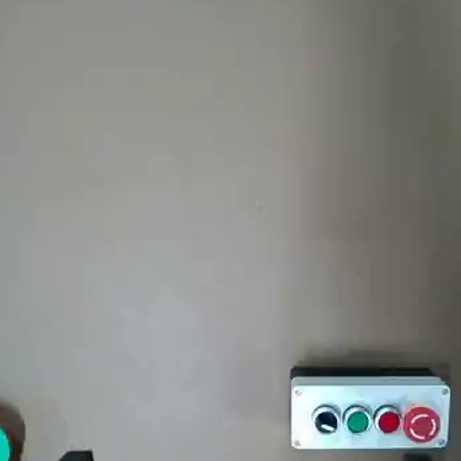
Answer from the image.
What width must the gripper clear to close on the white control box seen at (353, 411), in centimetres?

roughly 7.7 centimetres

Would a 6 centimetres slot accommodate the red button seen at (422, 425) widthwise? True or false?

true

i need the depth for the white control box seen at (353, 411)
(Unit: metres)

Looks like 0.553 metres.

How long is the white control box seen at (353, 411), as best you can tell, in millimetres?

Somewhere around 169 millimetres.

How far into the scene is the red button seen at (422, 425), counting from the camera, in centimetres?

It's about 54.6 centimetres away.

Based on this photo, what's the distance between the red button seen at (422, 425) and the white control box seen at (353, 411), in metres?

Around 0.073 metres, point to point.

